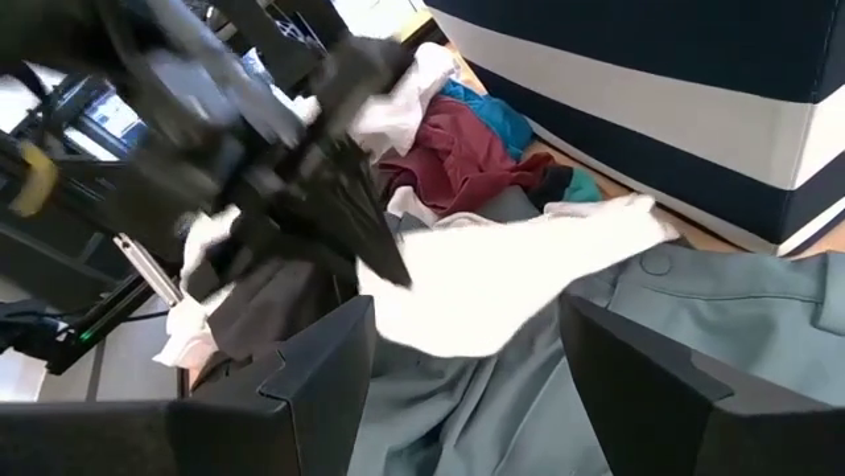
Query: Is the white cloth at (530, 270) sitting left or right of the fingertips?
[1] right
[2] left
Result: 1
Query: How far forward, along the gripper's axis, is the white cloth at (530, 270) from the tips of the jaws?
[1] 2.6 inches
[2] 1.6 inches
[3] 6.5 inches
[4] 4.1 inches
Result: 3
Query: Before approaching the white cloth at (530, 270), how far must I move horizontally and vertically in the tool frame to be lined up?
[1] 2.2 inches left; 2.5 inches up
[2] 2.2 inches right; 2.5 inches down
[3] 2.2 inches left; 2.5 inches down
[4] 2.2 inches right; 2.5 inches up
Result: 2
